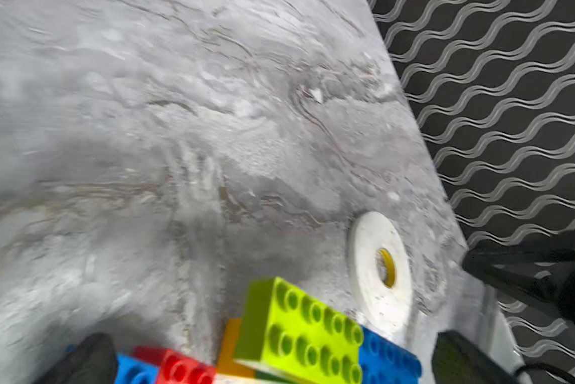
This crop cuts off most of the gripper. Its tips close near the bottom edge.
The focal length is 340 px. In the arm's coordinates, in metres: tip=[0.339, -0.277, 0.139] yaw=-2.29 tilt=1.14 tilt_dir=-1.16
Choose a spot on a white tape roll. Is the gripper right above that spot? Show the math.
White tape roll: pixel (379, 272)
Going straight down, the gripper lands at: (143, 355)
Offset right in the picture ≈ 0.278 m
Offset up in the picture ≈ 0.079 m
Picture right, in the arm's axes = (cos(yaw), sin(yaw)) = (cos(-2.29), sin(-2.29)) = (-0.659, -0.752)
Picture up, in the arm's axes = (-sin(yaw), cos(yaw)) = (0.752, -0.659)
Move = offset right · picture right + offset up · picture up = 0.278 · (-0.659, -0.752) + 0.079 · (0.752, -0.659) = (-0.124, -0.261) m
Target = tip + move = (0.339, -0.277) + (-0.124, -0.261) = (0.215, -0.538) m
Length of the move = √((-0.124)² + (-0.261)²) = 0.289 m
Lined up (within 0.02 m)? 0.289 ≥ 0.02, so no
